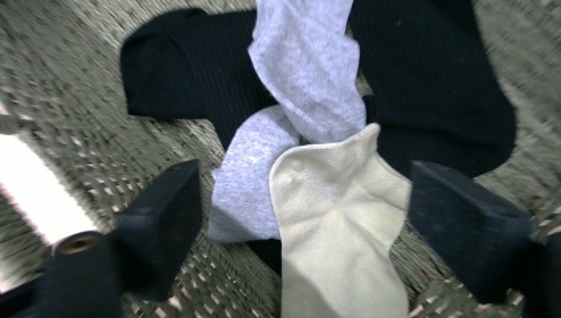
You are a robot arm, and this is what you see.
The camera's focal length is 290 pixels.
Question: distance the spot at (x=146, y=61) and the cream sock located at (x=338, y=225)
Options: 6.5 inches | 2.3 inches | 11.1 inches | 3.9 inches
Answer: 6.5 inches

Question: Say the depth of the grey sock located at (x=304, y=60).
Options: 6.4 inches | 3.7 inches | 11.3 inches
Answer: 6.4 inches

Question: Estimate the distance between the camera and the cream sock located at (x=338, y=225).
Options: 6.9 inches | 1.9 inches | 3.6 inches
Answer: 6.9 inches

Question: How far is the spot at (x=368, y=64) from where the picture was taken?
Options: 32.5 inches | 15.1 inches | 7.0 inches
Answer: 7.0 inches

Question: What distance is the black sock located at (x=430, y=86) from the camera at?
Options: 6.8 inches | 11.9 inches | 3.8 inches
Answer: 6.8 inches

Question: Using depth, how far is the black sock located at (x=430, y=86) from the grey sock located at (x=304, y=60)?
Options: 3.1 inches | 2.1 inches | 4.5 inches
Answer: 3.1 inches

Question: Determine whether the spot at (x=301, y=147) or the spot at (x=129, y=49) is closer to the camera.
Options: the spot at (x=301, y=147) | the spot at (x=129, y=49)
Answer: the spot at (x=301, y=147)

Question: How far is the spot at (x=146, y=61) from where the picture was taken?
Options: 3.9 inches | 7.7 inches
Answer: 7.7 inches

